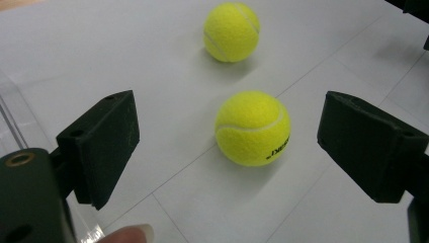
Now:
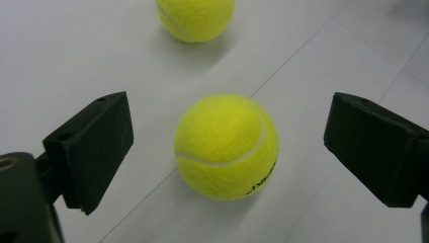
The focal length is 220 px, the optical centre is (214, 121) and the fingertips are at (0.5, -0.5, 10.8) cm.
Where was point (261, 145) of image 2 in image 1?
[279, 120]
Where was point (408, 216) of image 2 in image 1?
[395, 212]
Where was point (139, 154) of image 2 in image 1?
[182, 135]
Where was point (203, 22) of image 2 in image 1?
[238, 46]
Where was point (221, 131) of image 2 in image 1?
[254, 108]
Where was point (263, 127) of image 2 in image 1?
[281, 110]
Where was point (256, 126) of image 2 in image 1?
[276, 108]
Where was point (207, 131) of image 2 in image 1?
[244, 108]
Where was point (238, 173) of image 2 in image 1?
[264, 137]
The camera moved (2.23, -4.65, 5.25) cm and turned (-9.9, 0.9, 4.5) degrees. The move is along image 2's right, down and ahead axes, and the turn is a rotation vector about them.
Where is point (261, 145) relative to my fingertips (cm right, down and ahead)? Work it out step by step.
Same point in image 1: (279, 120)
Lens distortion: small
Without the rotation = (279, 120) rotated by (9.9, -0.9, -4.5) degrees = (275, 77)
Disparity in y = 77 - 145 = -68 px
Pixels from centre = 77 - 121 = -44 px
Depth = (focal length * move down - pixels from centre * move ahead) / disparity = (220 * (-4.65) - (-44) * 5.25) / (-68) = (-1023 - (-231)) / (-68) = -792 / (-68) = 11.6 cm
Right of the camera = (x - centre x) * depth / focal length = (261 - 214) * 11.6 / 220 = 2.5 cm
Down from the camera = (y - centre y) * depth / focal length = (145 - 121) * 11.6 / 220 = 1.3 cm
From the fingertips = (right, down, depth) - fingertips = (2.5, 1.3, 11.6) - (0.5, -0.5, 10.8) = (2.0, 1.8, 0.8) cm
Between the fingers? no
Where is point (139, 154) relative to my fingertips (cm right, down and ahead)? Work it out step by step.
Same point in image 1: (182, 135)
Lens distortion: small
Without the rotation = (182, 135) rotated by (9.9, -0.9, -4.5) degrees = (178, 100)
Disparity in y = 100 - 154 = -54 px
Pixels from centre = 100 - 121 = -21 px
Depth = (focal length * move down - pixels from centre * move ahead) / disparity = (220 * (-4.65) - (-21) * 5.25) / (-54) = (-1023 - (-110.25)) / (-54) = -912.75 / (-54) = 16.9 cm
Right of the camera = (x - centre x) * depth / focal length = (139 - 214) * 16.9 / 220 = -5.8 cm
Down from the camera = (y - centre y) * depth / focal length = (154 - 121) * 16.9 / 220 = 2.5 cm
From the fingertips = (right, down, depth) - fingertips = (-5.8, 2.5, 16.9) - (0.5, -0.5, 10.8) = (-6.3, 3.0, 6.1) cm
Between the fingers? no
